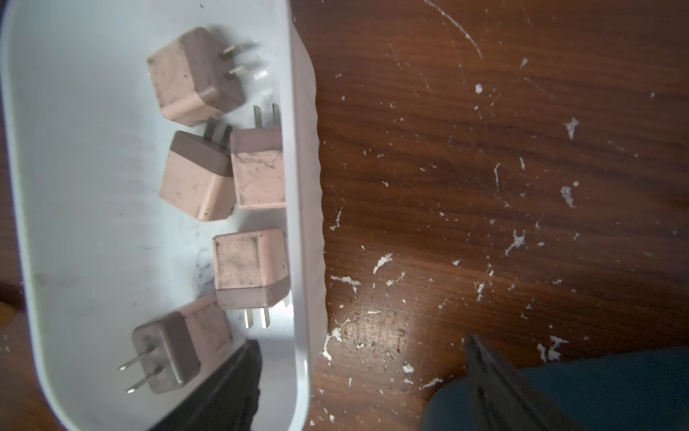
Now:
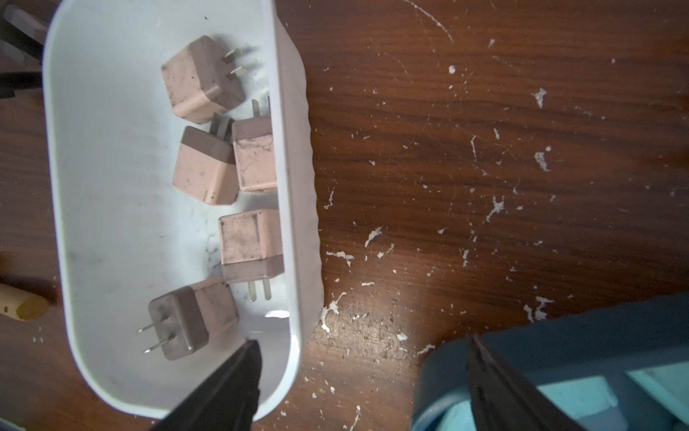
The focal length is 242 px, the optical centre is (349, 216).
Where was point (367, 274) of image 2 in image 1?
[374, 302]
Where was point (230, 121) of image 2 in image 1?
[228, 128]
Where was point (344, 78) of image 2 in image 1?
[358, 87]
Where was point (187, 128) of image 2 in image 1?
[178, 133]
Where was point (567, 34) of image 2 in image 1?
[607, 61]
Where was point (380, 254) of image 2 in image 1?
[389, 282]
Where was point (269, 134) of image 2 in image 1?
[275, 150]
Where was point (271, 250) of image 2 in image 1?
[272, 276]
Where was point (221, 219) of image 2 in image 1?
[215, 239]
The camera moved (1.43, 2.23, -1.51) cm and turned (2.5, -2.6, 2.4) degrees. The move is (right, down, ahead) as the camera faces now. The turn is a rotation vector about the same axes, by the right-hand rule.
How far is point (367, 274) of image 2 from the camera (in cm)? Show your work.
In image 1: (374, 302)
Lens distortion: small
With the camera's turn undone = (374, 302) rotated by (-2.5, 2.6, -2.4) degrees = (390, 313)
Disparity in y = 313 - 274 = 39 px
Pixels from centre = 313 - 216 = 97 px
Depth = (focal length * move down - pixels from centre * move ahead) / disparity = (242 * 2.23 - 97 * (-1.51)) / 39 = (539.66 - (-146.47)) / 39 = 686.13 / 39 = 17.6 cm
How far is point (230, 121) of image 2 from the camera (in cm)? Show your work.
In image 1: (228, 128)
Lens distortion: small
With the camera's turn undone = (228, 128) rotated by (-2.5, 2.6, -2.4) degrees = (240, 146)
Disparity in y = 146 - 121 = 25 px
Pixels from centre = 146 - 216 = -70 px
Depth = (focal length * move down - pixels from centre * move ahead) / disparity = (242 * 2.23 - (-70) * (-1.51)) / 25 = (539.66 - 105.7) / 25 = 433.96 / 25 = 17.4 cm
